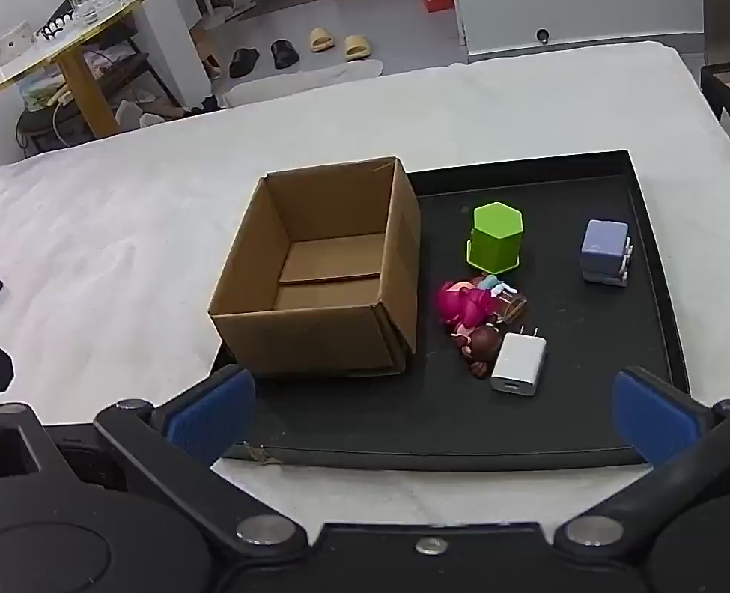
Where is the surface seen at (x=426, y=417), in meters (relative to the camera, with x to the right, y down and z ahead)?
(0.050, 0.101, 0.456)

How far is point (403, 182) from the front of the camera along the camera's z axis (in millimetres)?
534

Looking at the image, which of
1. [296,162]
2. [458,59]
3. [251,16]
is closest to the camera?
[296,162]

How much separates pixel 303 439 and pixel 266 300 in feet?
0.52

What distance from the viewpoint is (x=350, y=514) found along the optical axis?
418mm

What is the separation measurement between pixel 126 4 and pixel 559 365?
1188 mm

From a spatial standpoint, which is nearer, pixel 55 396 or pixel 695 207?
pixel 695 207

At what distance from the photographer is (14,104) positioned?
1.70 meters

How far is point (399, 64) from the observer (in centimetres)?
199.8

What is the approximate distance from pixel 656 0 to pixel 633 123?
128.6cm

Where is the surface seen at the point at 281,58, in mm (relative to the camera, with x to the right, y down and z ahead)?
(-383, -1022, 2252)

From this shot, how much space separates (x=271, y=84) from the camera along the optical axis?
2.13 metres

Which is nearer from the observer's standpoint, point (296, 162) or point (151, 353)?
point (151, 353)

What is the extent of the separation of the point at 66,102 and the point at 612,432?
1.83m

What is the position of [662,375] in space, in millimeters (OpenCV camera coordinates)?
(243, 71, 411)

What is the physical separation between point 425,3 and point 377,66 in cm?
61.6

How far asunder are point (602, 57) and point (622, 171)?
323 mm

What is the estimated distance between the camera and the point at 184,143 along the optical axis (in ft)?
3.15

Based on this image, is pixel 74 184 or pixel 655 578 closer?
pixel 655 578

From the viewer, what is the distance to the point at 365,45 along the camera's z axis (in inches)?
82.33

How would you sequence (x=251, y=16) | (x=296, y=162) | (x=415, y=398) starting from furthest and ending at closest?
(x=251, y=16)
(x=296, y=162)
(x=415, y=398)

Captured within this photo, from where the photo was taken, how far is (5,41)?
1103mm

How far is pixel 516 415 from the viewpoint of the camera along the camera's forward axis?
0.43 meters
